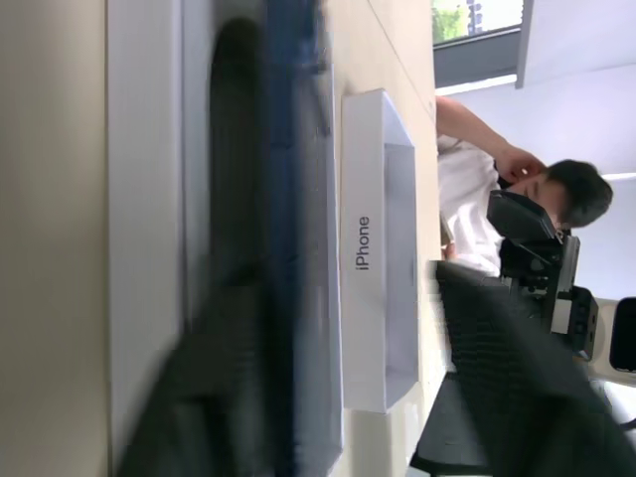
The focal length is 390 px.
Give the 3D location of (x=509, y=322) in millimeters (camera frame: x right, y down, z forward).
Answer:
(36, 16, 71)

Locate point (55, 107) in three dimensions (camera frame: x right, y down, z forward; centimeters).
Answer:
(-5.2, -2.6, 7.8)

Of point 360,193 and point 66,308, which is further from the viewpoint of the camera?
point 360,193

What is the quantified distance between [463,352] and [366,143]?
17.1cm

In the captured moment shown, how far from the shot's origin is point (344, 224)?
0.753 feet

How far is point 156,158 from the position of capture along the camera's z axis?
9.0cm

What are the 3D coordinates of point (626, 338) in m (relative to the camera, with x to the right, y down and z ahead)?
(0.169, 0.055, 0.209)

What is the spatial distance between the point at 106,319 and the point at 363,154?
17.9cm

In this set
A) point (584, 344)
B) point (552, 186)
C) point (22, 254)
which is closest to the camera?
point (22, 254)

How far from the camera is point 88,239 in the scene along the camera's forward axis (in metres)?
0.083

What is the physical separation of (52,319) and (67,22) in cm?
6.1

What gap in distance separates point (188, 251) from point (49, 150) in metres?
0.034

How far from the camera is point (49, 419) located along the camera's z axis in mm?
76

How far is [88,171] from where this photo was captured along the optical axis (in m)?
0.083

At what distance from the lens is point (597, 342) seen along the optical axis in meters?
0.219

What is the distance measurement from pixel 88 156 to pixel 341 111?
6.93 inches

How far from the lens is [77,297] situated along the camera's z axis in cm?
8.1

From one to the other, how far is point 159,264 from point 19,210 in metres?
0.028

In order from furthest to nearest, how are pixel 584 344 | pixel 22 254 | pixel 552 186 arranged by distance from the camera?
pixel 552 186 → pixel 584 344 → pixel 22 254

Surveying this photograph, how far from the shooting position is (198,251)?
9.3 cm

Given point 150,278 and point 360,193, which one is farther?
point 360,193

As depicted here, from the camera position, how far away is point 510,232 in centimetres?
20.8
